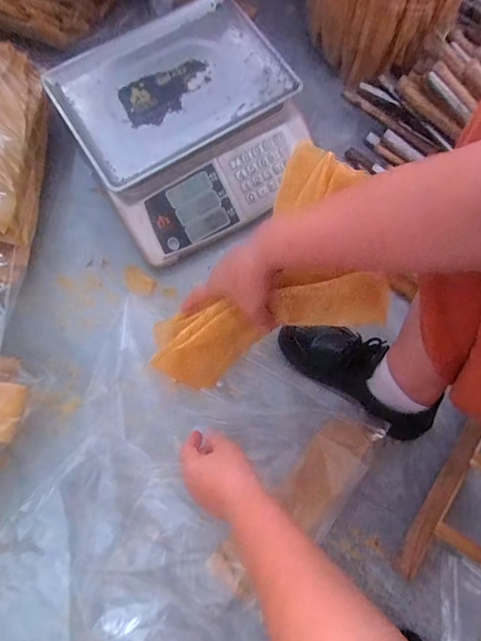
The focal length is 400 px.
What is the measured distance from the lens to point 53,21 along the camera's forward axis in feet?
2.328

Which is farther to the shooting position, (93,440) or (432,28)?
(432,28)

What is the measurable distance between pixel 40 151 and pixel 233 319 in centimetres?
48.4

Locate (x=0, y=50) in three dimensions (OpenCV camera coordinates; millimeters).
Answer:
(-383, -430, 651)

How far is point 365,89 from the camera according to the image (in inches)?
29.43

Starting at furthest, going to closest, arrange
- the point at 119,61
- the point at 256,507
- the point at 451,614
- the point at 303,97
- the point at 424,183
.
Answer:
1. the point at 303,97
2. the point at 119,61
3. the point at 451,614
4. the point at 256,507
5. the point at 424,183

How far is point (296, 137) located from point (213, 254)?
0.234 metres

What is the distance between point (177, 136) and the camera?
2.060ft

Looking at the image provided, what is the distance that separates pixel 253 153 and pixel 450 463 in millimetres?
564

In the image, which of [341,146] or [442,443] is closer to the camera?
[442,443]

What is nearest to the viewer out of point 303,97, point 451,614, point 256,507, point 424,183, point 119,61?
point 424,183

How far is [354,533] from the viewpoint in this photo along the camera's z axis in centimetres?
55.5

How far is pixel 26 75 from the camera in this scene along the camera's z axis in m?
0.669

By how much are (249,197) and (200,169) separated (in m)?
0.089

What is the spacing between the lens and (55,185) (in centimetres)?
70.8

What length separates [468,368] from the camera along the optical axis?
0.414 m

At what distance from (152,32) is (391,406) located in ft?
2.288

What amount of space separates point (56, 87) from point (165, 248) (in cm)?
29.8

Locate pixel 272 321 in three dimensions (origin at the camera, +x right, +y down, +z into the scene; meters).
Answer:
(0.038, 0.002, 0.465)

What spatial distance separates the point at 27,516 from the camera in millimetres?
549

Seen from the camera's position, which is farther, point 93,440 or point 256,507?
point 93,440

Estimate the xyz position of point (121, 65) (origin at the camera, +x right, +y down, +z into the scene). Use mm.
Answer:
(-193, -411, 661)

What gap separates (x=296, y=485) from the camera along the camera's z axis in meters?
0.569
